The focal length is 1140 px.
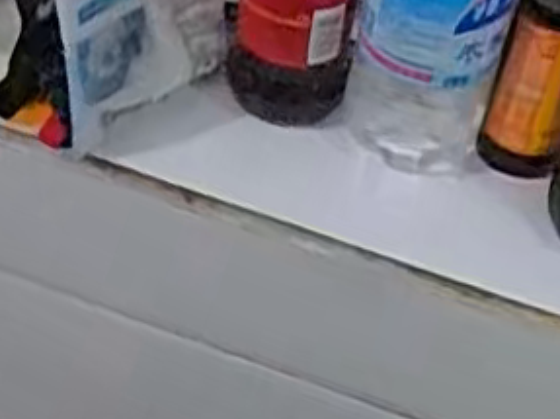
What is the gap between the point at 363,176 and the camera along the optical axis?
1.868 feet

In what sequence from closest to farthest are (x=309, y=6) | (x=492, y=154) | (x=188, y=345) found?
1. (x=309, y=6)
2. (x=492, y=154)
3. (x=188, y=345)

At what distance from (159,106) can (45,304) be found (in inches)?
6.23

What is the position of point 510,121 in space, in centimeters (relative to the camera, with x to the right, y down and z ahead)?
(11.5, -4.4, 56.4)

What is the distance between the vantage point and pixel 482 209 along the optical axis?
0.564m

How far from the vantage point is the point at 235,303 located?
607 millimetres

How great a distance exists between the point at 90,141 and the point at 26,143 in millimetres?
37

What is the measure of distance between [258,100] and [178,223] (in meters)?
0.076

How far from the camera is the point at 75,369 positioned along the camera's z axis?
703 millimetres

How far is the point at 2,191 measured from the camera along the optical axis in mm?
613

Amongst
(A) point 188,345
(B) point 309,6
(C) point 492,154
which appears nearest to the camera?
(B) point 309,6

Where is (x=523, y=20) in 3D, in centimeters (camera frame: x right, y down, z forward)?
(11.2, -8.7, 51.7)

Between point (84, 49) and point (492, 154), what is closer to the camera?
point (84, 49)

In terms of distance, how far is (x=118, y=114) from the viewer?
0.565m

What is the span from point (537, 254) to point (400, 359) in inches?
3.75

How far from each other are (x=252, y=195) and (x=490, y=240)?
11.7cm

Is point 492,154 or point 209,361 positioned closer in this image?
point 492,154

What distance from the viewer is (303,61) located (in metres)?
0.560

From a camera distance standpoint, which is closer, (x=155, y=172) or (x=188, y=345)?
(x=155, y=172)

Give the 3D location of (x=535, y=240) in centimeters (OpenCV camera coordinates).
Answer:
(12.4, 1.5, 55.2)

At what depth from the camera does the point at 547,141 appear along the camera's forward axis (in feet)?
1.853

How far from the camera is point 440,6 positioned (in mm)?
488

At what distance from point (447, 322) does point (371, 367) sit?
0.068 metres
